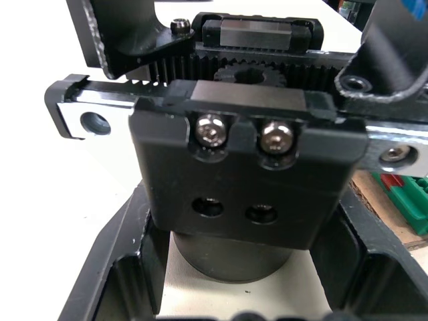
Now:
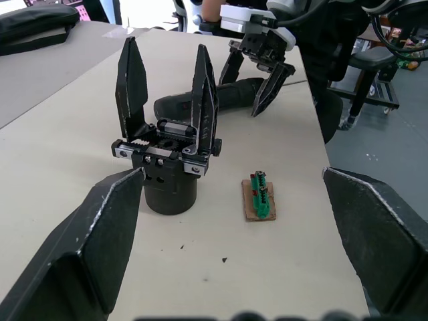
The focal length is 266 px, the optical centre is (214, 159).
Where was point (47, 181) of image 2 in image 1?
out of view
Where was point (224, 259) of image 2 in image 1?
out of view
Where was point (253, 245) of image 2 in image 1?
out of view
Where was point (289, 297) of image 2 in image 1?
out of view
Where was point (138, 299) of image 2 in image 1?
out of view
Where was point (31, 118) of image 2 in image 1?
out of view
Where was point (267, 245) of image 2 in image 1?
out of view
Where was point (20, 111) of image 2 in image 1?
out of view
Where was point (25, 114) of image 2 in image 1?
out of view
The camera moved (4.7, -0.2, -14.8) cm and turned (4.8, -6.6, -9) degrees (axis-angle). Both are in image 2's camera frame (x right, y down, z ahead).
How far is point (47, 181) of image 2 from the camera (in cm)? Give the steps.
Same point in image 1: out of view, so can't triangulate
Depth by eye ≈ 25.2 cm
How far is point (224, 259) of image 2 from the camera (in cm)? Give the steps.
Same point in image 1: out of view, so can't triangulate
Depth by eye ≈ 20.1 cm
